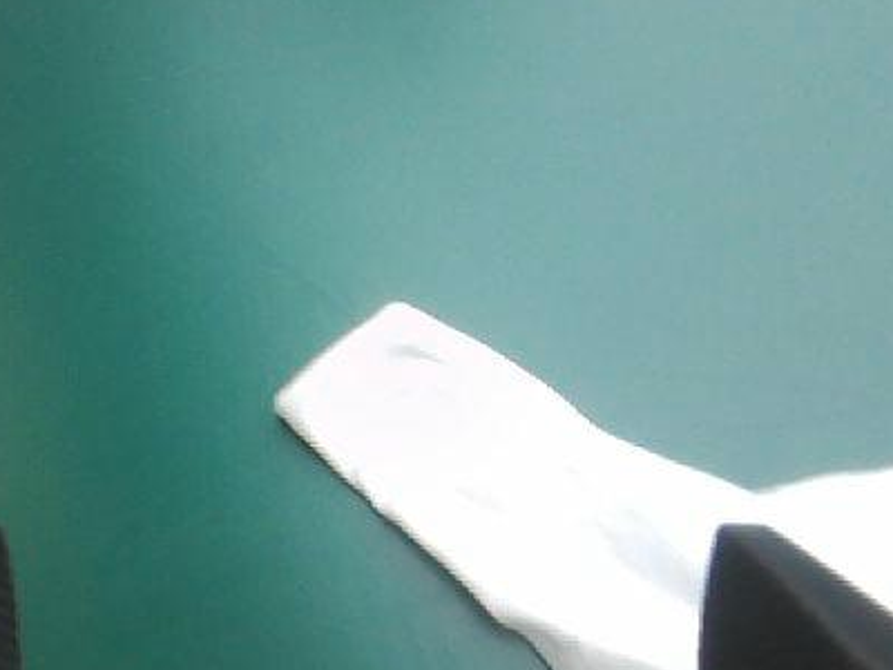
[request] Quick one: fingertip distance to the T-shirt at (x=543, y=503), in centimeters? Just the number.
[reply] 25.4
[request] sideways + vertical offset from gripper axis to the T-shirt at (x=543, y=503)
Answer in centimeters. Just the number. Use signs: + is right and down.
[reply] 6.2, 11.6
